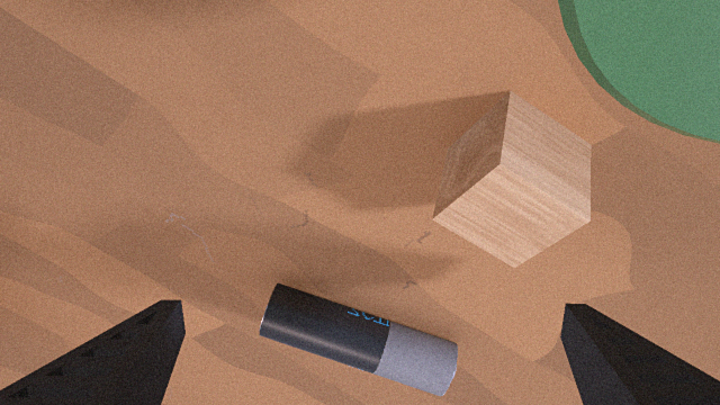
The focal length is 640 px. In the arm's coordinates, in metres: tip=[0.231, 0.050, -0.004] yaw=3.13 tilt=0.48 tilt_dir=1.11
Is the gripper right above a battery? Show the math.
Battery: pixel (359, 340)
Going straight down, the gripper lands at: (397, 225)
Offset right in the image ≈ -0.006 m
Offset up in the image ≈ -0.034 m
Image right, in the arm's axes = (cos(yaw), sin(yaw)) = (cos(3.13), sin(3.13)) = (-1.000, 0.012)
Image up, in the arm's axes = (-sin(yaw), cos(yaw)) = (-0.012, -1.000)
Move = offset right × image right + offset up × image up = -0.006 × (-1.000, 0.012) + (-0.034) × (-0.012, -1.000) = (0.006, 0.034) m
Target = tip + move = (0.231, 0.050) + (0.006, 0.034) = (0.237, 0.084) m
Distance to move = √(0.006² + 0.034²) = 0.035 m
Lined up (within 0.02 m)? 0.035 ≥ 0.02, so no
